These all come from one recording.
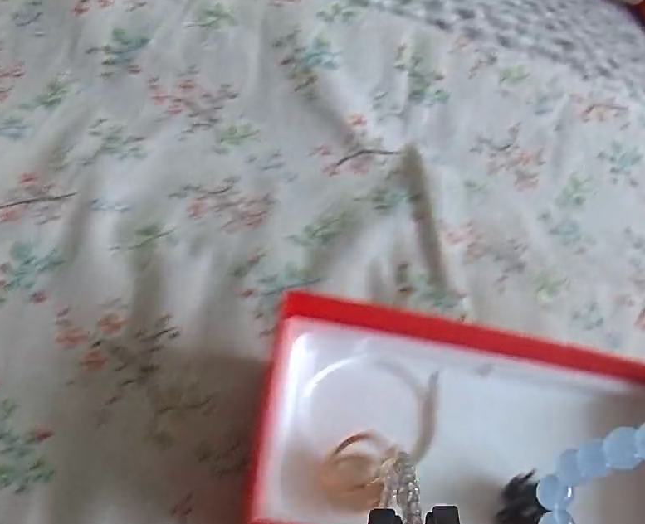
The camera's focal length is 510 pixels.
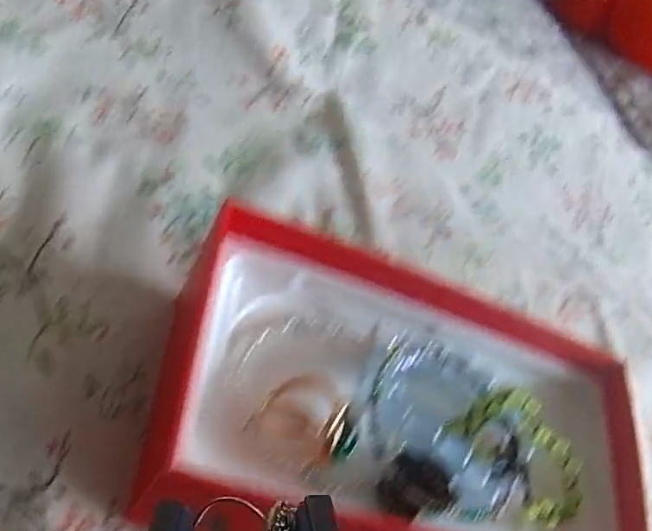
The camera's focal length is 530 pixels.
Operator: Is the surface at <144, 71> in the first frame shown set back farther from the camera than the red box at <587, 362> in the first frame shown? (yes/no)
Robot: yes
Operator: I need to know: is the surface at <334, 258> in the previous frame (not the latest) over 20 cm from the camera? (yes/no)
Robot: yes
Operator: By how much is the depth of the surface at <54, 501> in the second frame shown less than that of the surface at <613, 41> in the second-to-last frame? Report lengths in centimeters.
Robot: 39.3
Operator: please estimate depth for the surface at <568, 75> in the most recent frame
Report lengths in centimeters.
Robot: 53.2
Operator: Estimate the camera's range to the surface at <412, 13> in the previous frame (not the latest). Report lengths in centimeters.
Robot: 44.4
